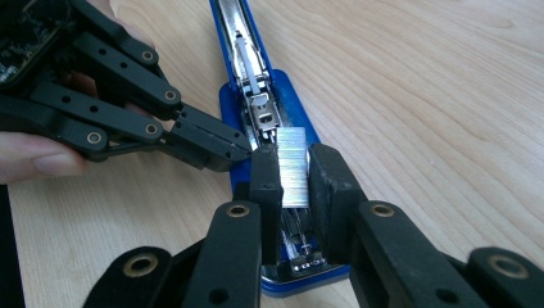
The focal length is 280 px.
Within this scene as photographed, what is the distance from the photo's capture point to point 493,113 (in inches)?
6.57

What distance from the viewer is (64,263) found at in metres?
0.153

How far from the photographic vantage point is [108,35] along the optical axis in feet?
0.406

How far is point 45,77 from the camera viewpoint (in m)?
0.112

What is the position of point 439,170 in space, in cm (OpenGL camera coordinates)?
(9.3, -0.9, -15.4)

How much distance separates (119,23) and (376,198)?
0.160 m

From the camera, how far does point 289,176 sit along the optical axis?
9.5 cm

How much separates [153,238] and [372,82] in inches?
6.63

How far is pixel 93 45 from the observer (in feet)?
0.398

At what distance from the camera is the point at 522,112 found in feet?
0.541

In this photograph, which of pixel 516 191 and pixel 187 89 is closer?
pixel 516 191

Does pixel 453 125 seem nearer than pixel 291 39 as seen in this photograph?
Yes

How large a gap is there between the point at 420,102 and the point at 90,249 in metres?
0.216

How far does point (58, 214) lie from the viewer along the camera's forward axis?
169 mm

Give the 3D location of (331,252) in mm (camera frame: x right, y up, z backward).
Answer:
(17, -27, -77)

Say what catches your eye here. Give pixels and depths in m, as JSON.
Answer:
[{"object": "blue stapler", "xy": [257, 121], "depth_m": 0.147}]

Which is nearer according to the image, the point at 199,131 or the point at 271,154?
the point at 271,154

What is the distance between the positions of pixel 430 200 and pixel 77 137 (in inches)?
6.60
